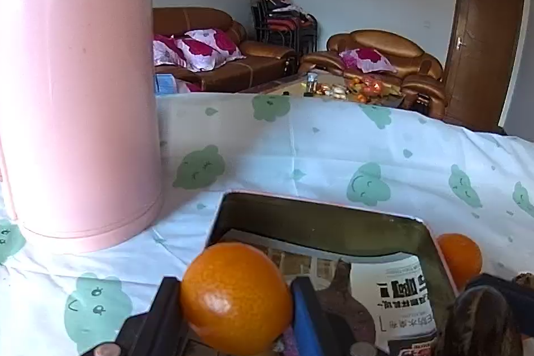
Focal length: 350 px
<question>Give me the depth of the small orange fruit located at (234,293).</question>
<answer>10.2 cm</answer>
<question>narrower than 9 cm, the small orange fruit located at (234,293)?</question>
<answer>yes</answer>
